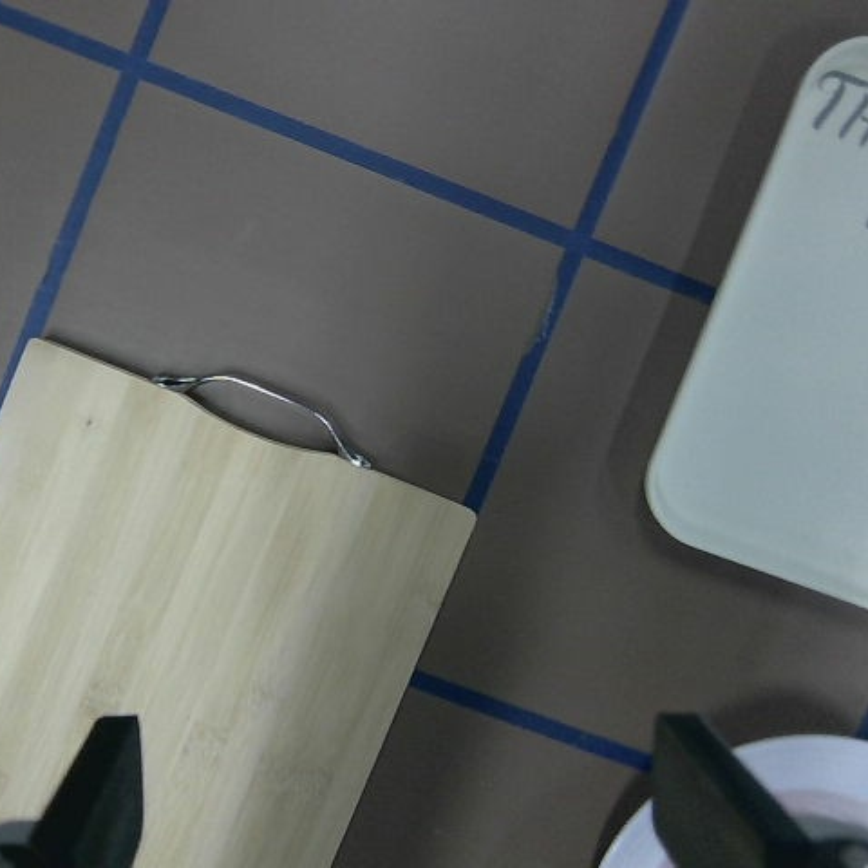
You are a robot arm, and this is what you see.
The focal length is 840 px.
Is the round white plate @ [836, 782] rightward of where the gripper currently is? Return a boolean.
Answer: True
From the camera's perspective on the wrist, up or down to point at the round white plate @ [836, 782]?
Answer: down
How far ahead of the fingertips is the bamboo cutting board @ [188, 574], measured along the gripper's pointing direction, in cm?
Answer: 25.8
Robot, how far forward along the gripper's pointing direction is the round white plate @ [836, 782] from your fingertips, in cm?
Answer: 24.4
I need to line up with the bamboo cutting board. How far sideways, in cm?
Answer: left 8.3
